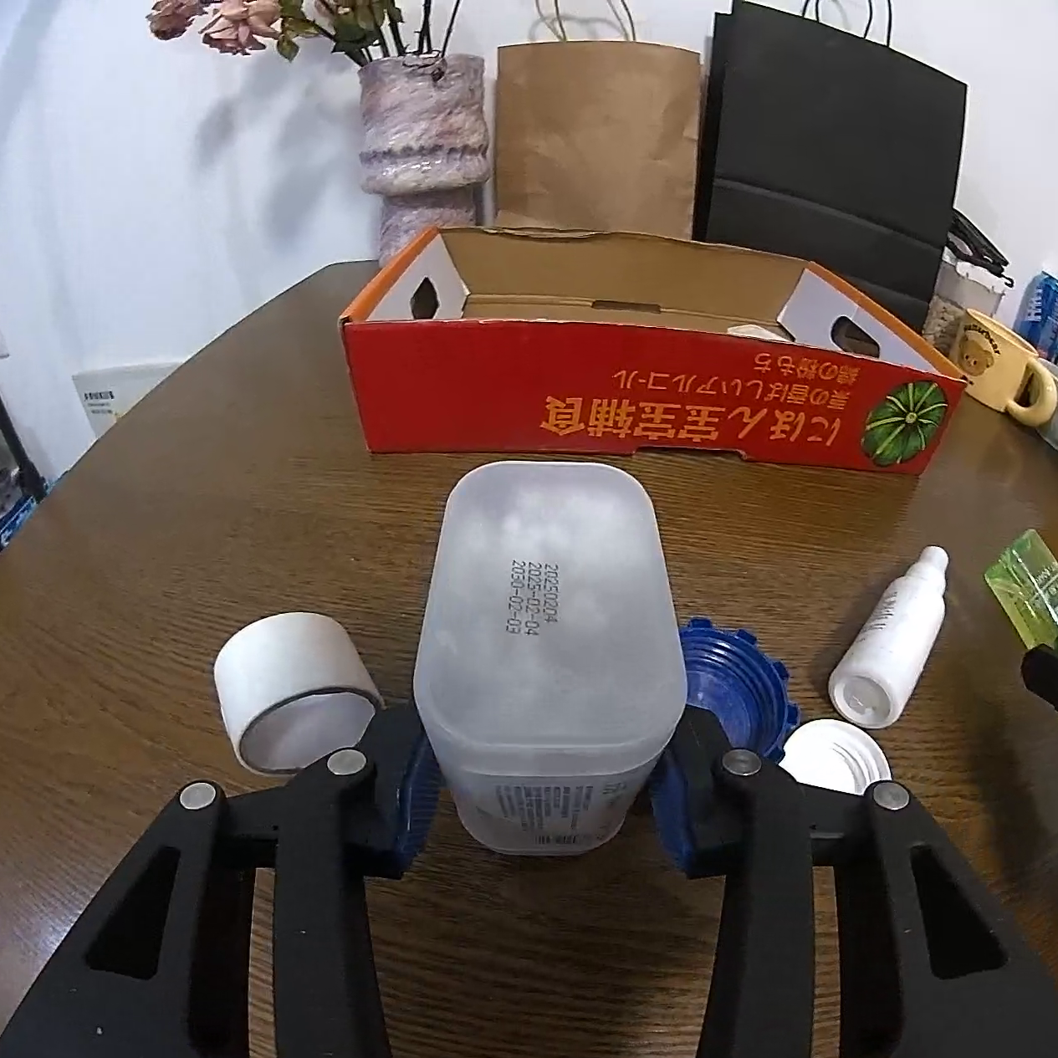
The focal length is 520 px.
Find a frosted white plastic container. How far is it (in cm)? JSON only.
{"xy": [548, 685], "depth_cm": 7.4}
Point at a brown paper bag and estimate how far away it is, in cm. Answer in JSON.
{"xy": [595, 122], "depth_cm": 37.3}
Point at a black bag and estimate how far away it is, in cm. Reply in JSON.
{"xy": [831, 141], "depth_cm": 30.5}
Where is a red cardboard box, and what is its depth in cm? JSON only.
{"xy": [525, 341], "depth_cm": 19.8}
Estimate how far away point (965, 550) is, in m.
0.206
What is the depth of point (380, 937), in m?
0.097
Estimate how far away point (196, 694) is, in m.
0.142
